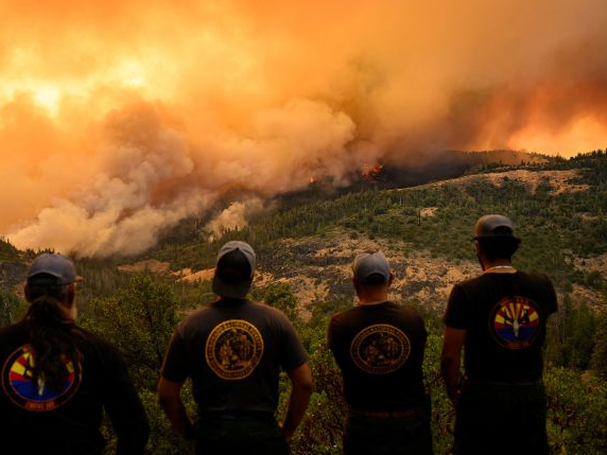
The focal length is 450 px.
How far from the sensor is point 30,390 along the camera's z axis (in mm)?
2989

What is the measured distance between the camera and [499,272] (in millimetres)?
5032

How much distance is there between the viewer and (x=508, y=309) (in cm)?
493

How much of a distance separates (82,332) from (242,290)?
55.4 inches

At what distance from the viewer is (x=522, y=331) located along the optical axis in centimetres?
493

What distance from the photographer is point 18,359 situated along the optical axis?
3003 millimetres

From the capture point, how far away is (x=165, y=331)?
28.2 m

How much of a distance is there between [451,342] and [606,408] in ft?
73.8

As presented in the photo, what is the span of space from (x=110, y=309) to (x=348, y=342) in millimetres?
26761

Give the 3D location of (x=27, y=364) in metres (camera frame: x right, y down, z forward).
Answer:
(-1.97, 0.98, 3.00)

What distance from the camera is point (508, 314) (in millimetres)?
4925

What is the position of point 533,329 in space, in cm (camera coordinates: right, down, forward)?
(237, 106, 494)

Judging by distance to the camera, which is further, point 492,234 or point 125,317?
point 125,317

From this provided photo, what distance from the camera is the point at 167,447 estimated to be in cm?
2352

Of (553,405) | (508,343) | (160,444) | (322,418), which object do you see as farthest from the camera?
(160,444)

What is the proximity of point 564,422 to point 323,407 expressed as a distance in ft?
40.5

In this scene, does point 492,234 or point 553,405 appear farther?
point 553,405

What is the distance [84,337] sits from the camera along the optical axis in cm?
329

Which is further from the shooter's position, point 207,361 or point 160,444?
point 160,444

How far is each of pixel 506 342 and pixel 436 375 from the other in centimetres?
1087

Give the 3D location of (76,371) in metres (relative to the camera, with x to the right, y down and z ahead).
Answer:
(-1.67, 1.06, 3.13)

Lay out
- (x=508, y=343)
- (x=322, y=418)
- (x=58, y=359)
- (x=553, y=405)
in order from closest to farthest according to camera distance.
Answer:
(x=58, y=359) → (x=508, y=343) → (x=322, y=418) → (x=553, y=405)

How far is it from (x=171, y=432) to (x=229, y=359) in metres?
23.9
